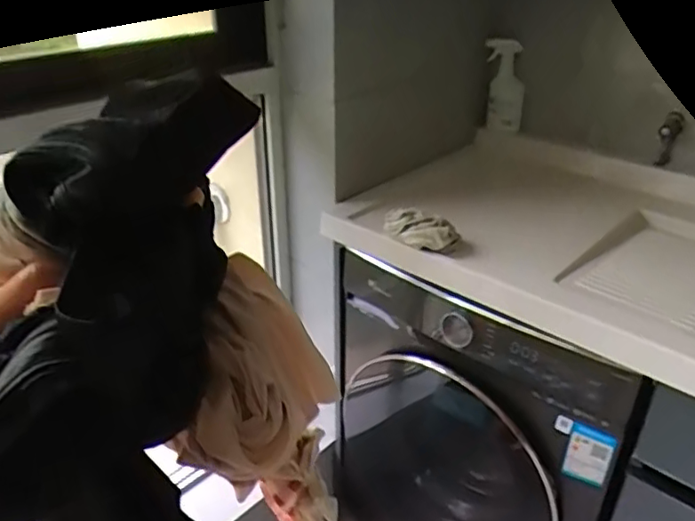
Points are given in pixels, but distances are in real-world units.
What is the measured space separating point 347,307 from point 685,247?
2.111 ft

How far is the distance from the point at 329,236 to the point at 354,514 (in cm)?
74.2

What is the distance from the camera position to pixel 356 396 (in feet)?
4.988

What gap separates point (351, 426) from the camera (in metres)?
1.563

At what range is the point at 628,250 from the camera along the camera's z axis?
1058mm

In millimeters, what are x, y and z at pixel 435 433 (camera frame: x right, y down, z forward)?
(211, 416, 1429)

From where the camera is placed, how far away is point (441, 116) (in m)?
1.369

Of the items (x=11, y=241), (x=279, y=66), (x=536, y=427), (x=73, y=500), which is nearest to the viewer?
(x=73, y=500)

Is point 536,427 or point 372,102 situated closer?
point 536,427

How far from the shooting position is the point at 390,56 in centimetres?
118.8

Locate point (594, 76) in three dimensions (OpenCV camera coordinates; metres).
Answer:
(0.612, -0.458, 1.474)

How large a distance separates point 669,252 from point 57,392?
1.101m

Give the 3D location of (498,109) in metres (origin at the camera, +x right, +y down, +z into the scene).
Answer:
(0.361, -0.361, 1.425)

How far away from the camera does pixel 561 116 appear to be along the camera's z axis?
57.92 inches

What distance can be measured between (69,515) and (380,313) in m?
0.974

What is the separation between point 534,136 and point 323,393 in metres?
1.255

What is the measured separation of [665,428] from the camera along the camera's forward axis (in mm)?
871

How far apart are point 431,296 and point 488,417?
1.263 ft

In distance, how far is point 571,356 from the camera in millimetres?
913

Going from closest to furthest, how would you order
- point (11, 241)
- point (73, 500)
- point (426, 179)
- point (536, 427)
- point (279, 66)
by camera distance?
point (73, 500)
point (11, 241)
point (536, 427)
point (279, 66)
point (426, 179)

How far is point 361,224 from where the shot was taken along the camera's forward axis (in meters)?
1.223

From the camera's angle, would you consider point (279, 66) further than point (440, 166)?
No

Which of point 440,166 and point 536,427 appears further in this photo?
point 440,166
